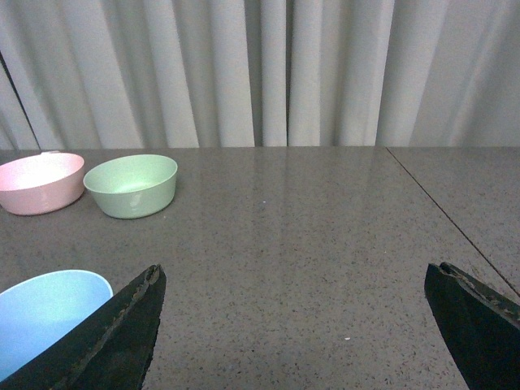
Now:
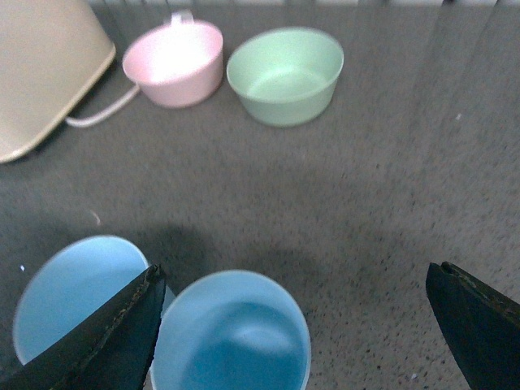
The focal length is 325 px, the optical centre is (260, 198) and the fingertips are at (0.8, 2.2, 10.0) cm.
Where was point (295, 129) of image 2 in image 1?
[143, 219]
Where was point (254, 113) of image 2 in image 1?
[108, 209]
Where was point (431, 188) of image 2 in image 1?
[245, 243]
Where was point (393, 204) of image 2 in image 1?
[217, 256]
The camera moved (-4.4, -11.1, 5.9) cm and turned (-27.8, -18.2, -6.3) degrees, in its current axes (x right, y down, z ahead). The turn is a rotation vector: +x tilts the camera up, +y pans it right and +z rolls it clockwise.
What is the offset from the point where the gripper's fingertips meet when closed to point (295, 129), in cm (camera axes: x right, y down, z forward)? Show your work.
In image 1: (143, 219)
Lens distortion: small
Without the rotation = (143, 219) rotated by (27.8, 18.2, 6.3) degrees = (254, 47)
Disparity in y = 47 - 129 = -82 px
Pixels from centre = 47 - 198 = -151 px
Depth = (focal length * move down - pixels from centre * move ahead) / disparity = (325 * (-11.1) - (-151) * 5.9) / (-82) = (-3607.5 - (-890.9)) / (-82) = -2716.6 / (-82) = 33.1 cm
Right of the camera = (x - centre x) * depth / focal length = (295 - 260) * 33.1 / 325 = 3.6 cm
Down from the camera = (y - centre y) * depth / focal length = (129 - 198) * 33.1 / 325 = -7.0 cm
Offset = (right, down, depth) - fingertips = (3.6, -7.0, 33.1) - (0.8, 2.2, 10.0) = (2.8, -9.2, 23.1) cm
Would closing now pinch that exact spot? no
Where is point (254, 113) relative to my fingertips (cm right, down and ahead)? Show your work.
In image 1: (108, 209)
Lens distortion: small
Without the rotation = (108, 209) rotated by (27.8, 18.2, 6.3) degrees = (221, 34)
Disparity in y = 34 - 113 = -79 px
Pixels from centre = 34 - 198 = -164 px
Depth = (focal length * move down - pixels from centre * move ahead) / disparity = (325 * (-11.1) - (-164) * 5.9) / (-79) = (-3607.5 - (-967.6)) / (-79) = -2639.9 / (-79) = 33.4 cm
Right of the camera = (x - centre x) * depth / focal length = (254 - 260) * 33.4 / 325 = -0.6 cm
Down from the camera = (y - centre y) * depth / focal length = (113 - 198) * 33.4 / 325 = -8.7 cm
Offset = (right, down, depth) - fingertips = (-0.6, -8.7, 33.4) - (0.8, 2.2, 10.0) = (-1.4, -10.9, 23.4) cm
Would closing now pinch that exact spot? no
